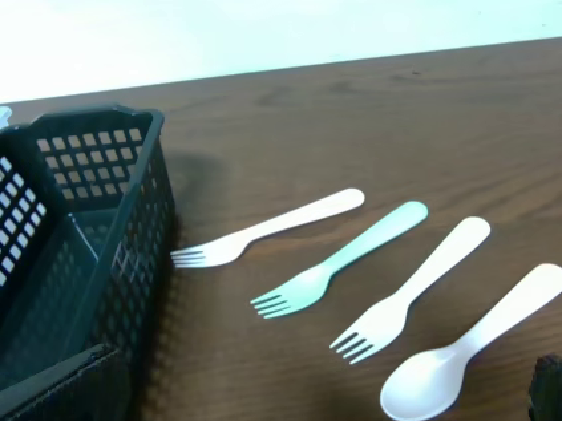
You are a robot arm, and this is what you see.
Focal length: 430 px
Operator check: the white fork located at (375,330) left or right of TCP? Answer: right
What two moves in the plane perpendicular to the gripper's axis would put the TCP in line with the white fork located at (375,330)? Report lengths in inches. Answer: right by 1.2 in, then down by 3.9 in
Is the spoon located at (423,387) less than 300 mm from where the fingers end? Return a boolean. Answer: true
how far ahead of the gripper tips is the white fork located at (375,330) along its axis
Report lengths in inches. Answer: 5.7 in
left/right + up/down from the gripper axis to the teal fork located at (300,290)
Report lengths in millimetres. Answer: left by 18 mm, then down by 91 mm
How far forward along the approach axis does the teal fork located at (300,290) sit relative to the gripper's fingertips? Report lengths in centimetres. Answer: 17.9 cm
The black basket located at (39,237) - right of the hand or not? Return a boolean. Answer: false
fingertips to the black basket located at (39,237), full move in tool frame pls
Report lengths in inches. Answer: left by 9.0 in, then down by 3.0 in, then forward by 9.1 in
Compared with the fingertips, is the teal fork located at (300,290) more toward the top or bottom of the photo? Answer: top
